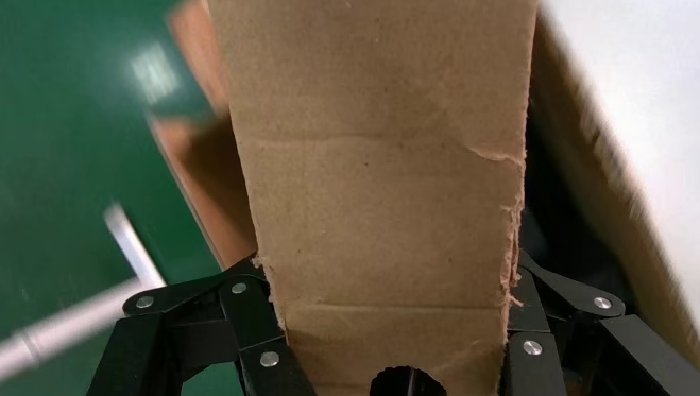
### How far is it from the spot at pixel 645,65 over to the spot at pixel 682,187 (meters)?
Estimated: 0.131 m.

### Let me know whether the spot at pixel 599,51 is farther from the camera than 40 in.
nope

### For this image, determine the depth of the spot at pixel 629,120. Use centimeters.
That's 44.9 cm.

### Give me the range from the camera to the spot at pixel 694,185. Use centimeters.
The camera is 44.9 cm from the spot at pixel 694,185.

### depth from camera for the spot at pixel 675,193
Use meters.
0.456 m.

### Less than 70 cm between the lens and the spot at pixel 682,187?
yep

